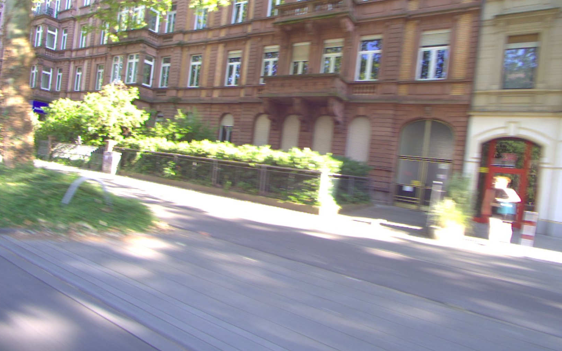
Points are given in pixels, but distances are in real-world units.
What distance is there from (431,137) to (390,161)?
6.48 ft

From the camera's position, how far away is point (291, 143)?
18.4m

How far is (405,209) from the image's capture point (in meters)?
15.0

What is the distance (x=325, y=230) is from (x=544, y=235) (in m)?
9.20

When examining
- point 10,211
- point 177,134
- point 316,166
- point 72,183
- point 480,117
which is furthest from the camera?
point 177,134

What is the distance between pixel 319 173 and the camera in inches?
420

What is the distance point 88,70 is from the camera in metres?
30.0

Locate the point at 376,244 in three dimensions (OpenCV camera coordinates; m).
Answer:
(2.07, 1.43, 7.27)

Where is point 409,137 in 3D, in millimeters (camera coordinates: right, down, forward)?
(5869, -1645, 15307)

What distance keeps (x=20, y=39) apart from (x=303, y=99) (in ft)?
37.0

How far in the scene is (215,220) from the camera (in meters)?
8.07

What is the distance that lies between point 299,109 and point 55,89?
28.2 meters

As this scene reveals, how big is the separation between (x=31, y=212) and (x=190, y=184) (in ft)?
25.7

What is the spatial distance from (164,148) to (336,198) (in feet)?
25.9

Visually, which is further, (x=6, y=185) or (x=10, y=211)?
(x=6, y=185)

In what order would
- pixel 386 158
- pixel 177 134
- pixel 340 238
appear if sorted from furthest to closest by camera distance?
pixel 177 134
pixel 386 158
pixel 340 238

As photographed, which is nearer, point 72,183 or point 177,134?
point 72,183

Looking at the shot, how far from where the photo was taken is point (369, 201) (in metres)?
14.4

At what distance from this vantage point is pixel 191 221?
760 centimetres

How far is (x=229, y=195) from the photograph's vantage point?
1247 cm

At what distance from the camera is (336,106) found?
15.6 m

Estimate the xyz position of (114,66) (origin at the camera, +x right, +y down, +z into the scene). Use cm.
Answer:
(-1249, -791, 2606)
